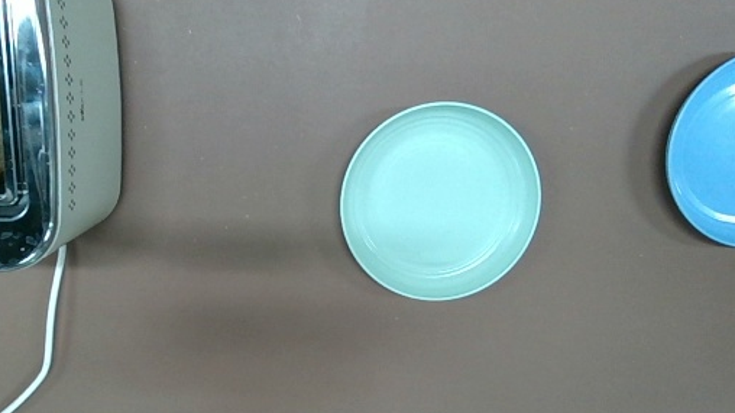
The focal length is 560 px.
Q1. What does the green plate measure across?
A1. 7.8 in

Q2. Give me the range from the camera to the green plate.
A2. 22.3 in

